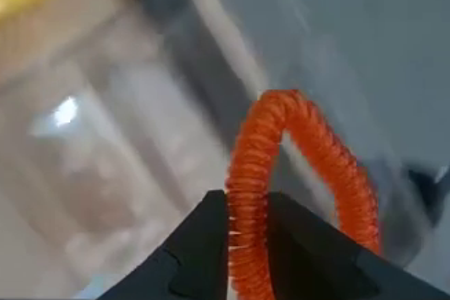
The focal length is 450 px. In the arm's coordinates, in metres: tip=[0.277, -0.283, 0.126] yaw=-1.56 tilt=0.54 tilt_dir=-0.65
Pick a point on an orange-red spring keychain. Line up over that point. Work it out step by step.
Orange-red spring keychain: pixel (282, 112)
Spot straight below the gripper: (135, 179)
Error right in the image ≈ 0.007 m
Error up in the image ≈ 0.023 m
Image right, in the arm's axes = (cos(yaw), sin(yaw)) = (cos(-1.56), sin(-1.56)) = (0.011, -1.000)
Image up, in the arm's axes = (-sin(yaw), cos(yaw)) = (1.000, 0.011)
Move = error right × image right + error up × image up = 0.007 × (0.011, -1.000) + 0.023 × (1.000, 0.011) = (0.023, -0.007) m
Target = tip + move = (0.277, -0.283) + (0.023, -0.007) = (0.300, -0.290) m
Distance to move = √(0.023² + (-0.007)²) = 0.024 m
Lined up already (within 0.02 m)? 0.024 ≥ 0.02, so no
